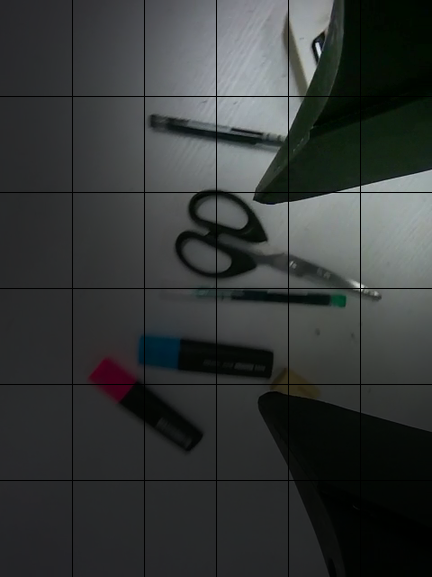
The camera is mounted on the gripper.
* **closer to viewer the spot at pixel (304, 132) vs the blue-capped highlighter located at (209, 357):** spot at pixel (304, 132)
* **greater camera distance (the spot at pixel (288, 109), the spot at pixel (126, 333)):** spot at pixel (126, 333)
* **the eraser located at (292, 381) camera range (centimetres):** 27
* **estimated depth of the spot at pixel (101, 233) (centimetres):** 27
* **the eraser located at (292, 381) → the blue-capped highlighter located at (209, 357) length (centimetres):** 7
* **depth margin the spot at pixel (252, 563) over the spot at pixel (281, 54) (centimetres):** 8
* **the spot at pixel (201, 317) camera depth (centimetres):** 28
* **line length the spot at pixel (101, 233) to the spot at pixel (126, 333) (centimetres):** 8
